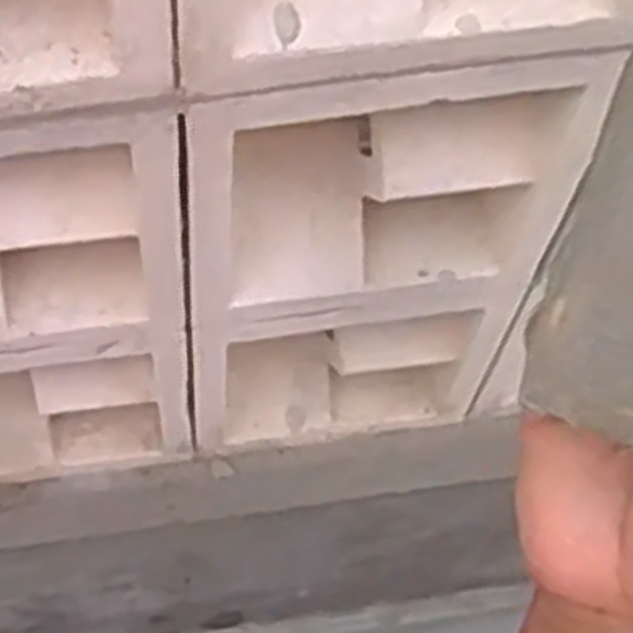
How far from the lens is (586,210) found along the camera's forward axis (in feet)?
1.043

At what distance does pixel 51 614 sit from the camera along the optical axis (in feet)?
3.557

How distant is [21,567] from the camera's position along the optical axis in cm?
94.0

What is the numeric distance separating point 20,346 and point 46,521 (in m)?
0.257

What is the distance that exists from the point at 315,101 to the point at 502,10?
0.083 m

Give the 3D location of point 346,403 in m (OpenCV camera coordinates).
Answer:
(0.021, 0.063, 0.811)

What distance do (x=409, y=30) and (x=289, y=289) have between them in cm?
19.4

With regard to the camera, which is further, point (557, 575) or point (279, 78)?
point (279, 78)

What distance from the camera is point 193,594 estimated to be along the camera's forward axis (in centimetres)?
112.9

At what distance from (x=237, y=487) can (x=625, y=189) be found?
22.29 inches

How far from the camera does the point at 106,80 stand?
1.477 feet

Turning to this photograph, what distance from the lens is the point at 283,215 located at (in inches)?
24.17

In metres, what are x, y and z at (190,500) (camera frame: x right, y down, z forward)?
(-0.095, 0.140, 0.844)

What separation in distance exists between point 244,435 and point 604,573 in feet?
1.558

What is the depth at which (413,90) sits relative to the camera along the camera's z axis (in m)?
0.493

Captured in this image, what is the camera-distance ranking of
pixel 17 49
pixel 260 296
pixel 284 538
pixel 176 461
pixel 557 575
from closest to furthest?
pixel 557 575 < pixel 17 49 < pixel 260 296 < pixel 176 461 < pixel 284 538

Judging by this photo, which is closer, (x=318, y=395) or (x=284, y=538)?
(x=318, y=395)

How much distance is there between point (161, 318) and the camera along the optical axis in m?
0.629

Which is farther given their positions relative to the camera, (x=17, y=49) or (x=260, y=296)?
(x=260, y=296)

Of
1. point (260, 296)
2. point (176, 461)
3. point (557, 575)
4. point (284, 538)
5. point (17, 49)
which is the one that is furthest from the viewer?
point (284, 538)

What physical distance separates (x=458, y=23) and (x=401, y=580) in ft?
2.603

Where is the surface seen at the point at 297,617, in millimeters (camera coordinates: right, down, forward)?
(-20, 337, 1246)

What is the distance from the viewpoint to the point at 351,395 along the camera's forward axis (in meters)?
0.813
